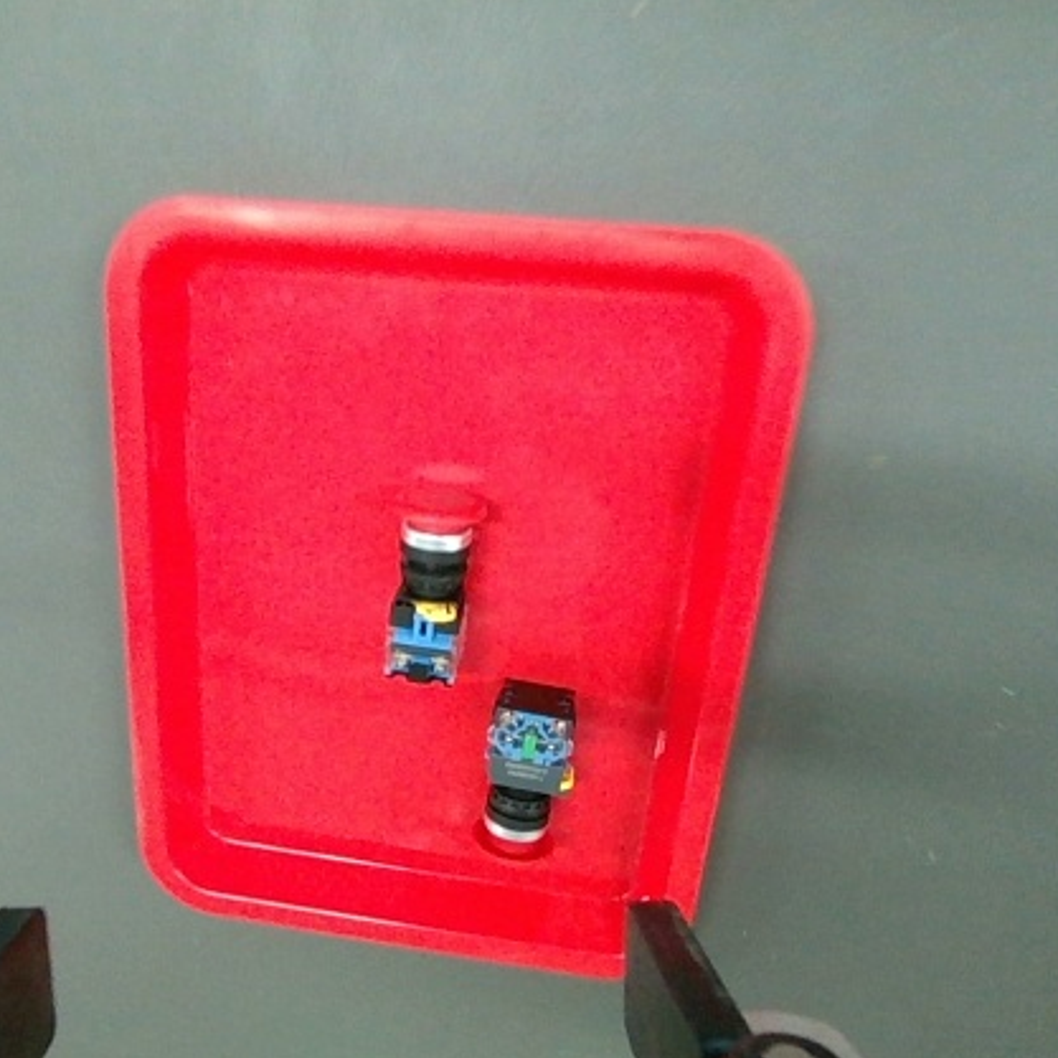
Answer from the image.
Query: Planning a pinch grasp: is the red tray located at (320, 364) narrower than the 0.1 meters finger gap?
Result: No.
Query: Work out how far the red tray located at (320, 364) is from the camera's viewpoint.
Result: 40.7 centimeters.
